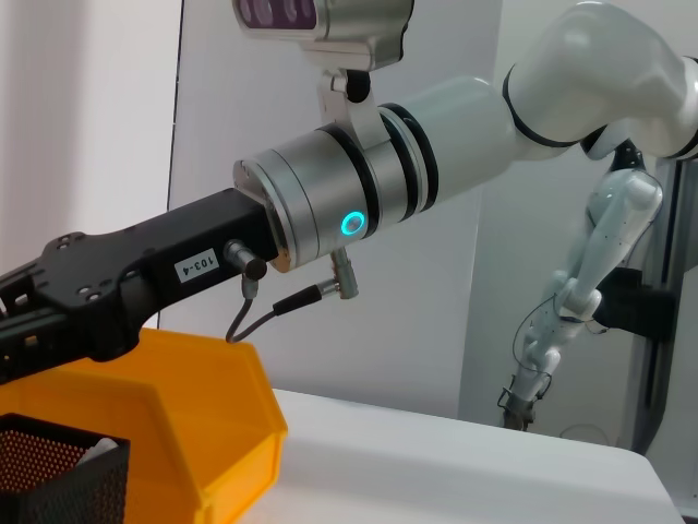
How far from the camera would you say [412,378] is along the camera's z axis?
82.3 cm

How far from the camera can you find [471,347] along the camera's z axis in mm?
2072

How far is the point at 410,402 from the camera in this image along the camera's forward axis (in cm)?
82.6

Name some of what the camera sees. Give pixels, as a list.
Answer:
- holder [53,474]

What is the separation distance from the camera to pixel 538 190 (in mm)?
2012

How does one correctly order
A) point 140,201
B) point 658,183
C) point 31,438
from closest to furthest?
point 31,438, point 140,201, point 658,183

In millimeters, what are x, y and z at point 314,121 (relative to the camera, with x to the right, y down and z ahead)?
(-33, -177, 821)

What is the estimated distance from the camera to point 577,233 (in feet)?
6.567

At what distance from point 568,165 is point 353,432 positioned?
1.540 m

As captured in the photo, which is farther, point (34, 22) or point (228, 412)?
point (34, 22)

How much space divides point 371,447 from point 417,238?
274 mm

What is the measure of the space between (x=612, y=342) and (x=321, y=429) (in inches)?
61.95

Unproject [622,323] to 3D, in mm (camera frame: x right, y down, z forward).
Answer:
(789, 166, 1884)

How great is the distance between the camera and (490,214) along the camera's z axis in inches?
80.45

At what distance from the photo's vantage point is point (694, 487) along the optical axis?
1792 millimetres

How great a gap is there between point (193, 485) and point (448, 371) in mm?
502

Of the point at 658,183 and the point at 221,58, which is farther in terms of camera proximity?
the point at 658,183

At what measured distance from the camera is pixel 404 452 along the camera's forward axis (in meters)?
0.639
